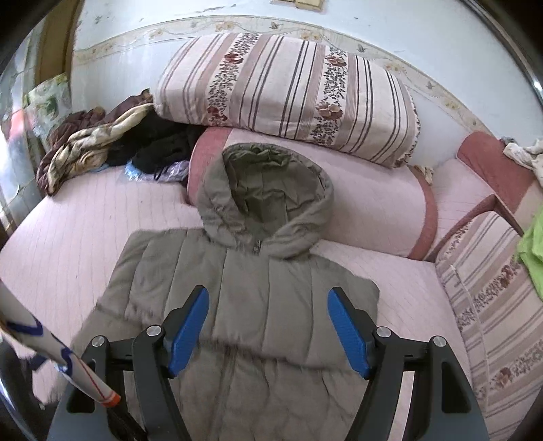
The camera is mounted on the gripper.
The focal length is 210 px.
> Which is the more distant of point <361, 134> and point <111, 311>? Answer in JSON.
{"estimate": "point <361, 134>"}
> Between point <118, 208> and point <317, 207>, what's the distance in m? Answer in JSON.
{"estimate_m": 0.513}
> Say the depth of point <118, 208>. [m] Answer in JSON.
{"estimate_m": 0.464}
